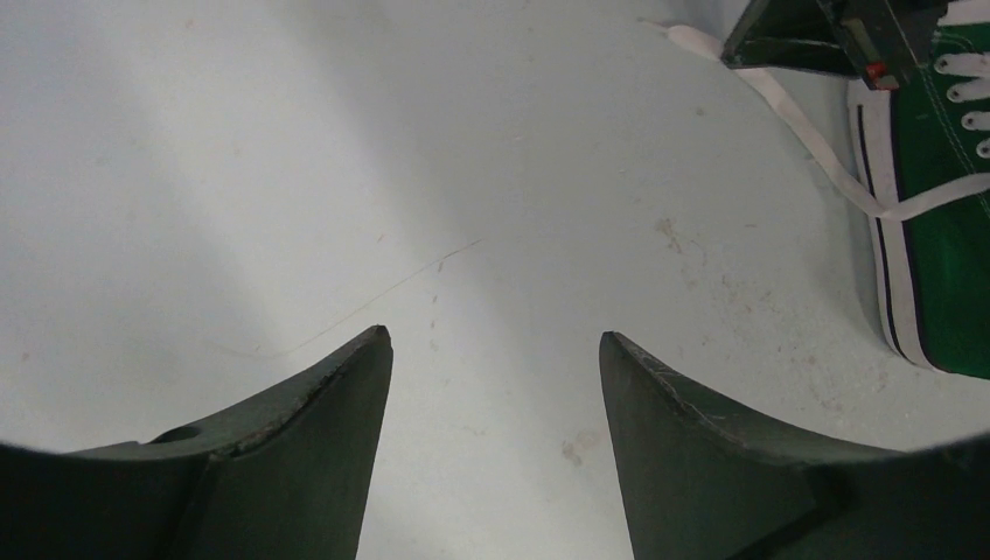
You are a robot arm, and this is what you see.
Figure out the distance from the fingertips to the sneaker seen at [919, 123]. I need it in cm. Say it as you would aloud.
thirty centimetres
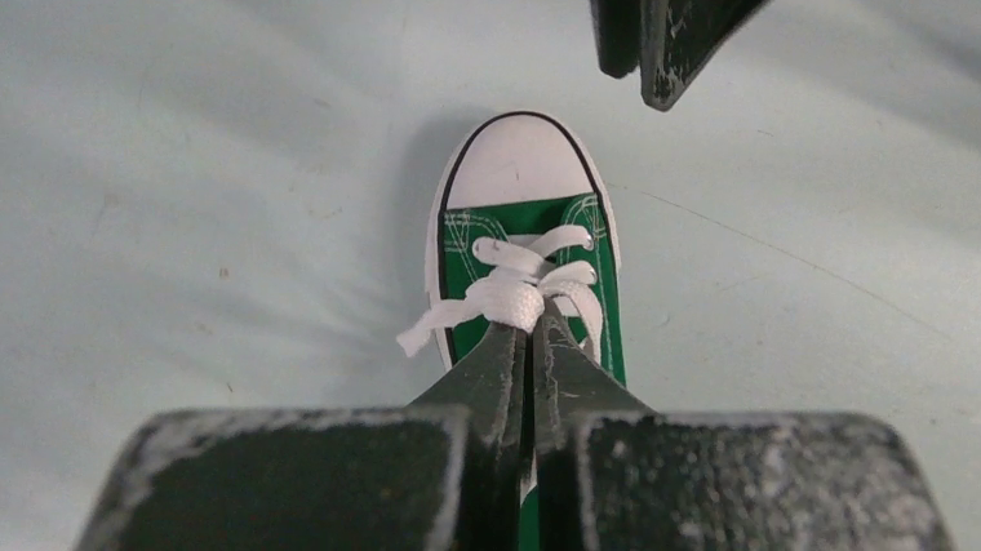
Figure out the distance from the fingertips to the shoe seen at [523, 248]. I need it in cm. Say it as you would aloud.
ten centimetres
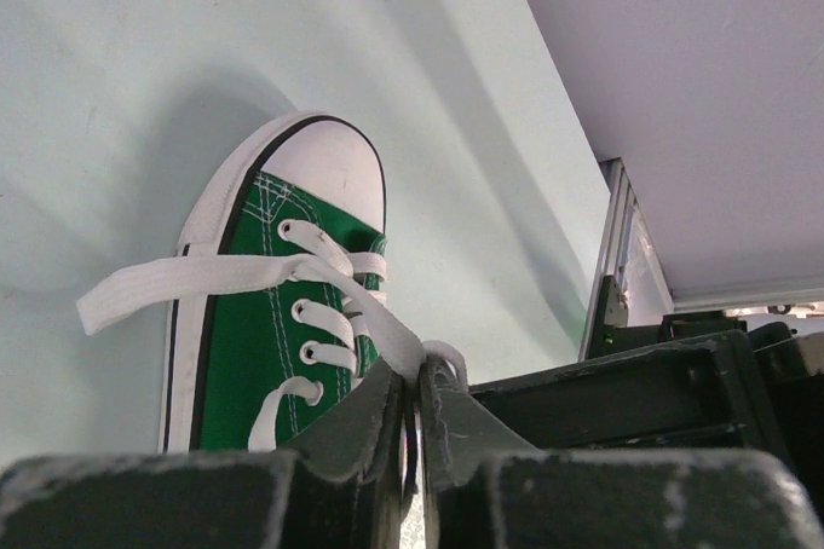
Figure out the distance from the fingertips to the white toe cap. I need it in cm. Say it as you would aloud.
twelve centimetres
